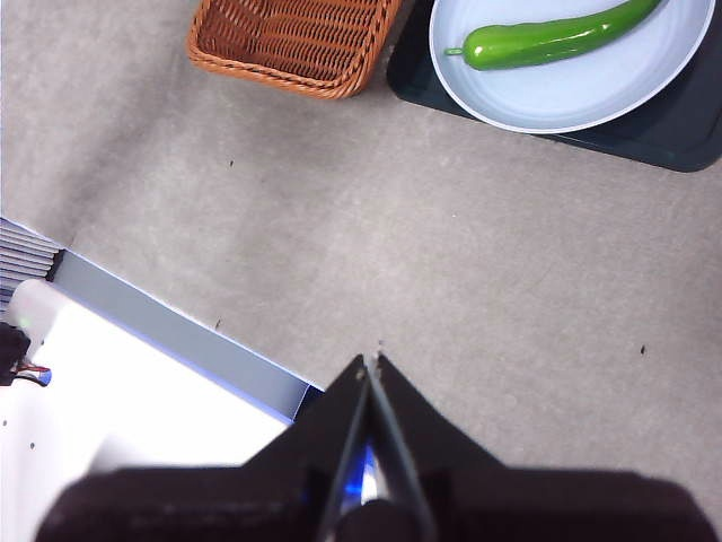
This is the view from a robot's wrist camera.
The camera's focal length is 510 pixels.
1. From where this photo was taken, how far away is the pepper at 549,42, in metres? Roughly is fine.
0.37
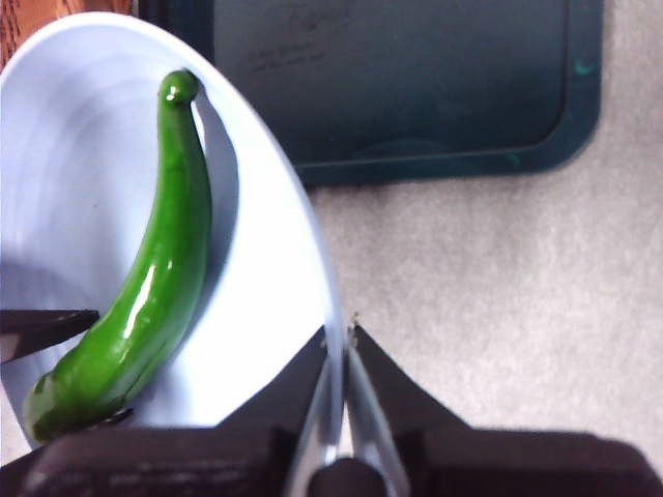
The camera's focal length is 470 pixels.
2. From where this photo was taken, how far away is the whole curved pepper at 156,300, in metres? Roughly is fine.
0.15
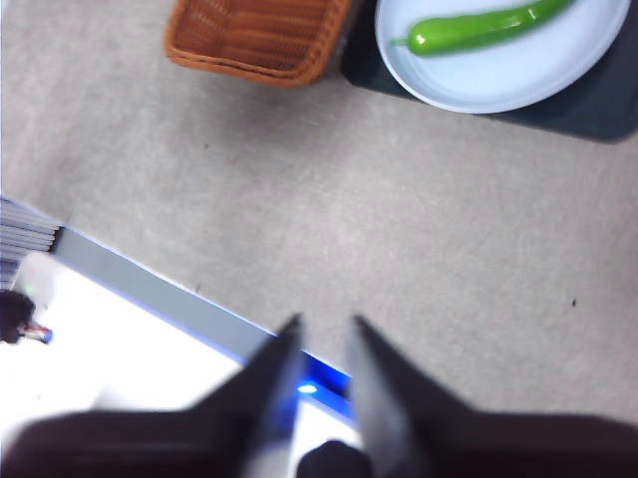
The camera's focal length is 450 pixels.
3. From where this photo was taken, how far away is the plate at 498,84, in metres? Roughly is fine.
0.38
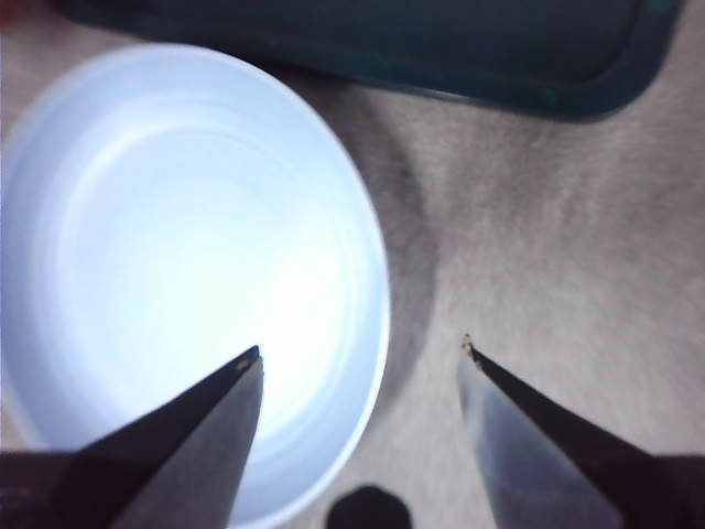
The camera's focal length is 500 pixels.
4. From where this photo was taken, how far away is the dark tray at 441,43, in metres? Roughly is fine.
0.18
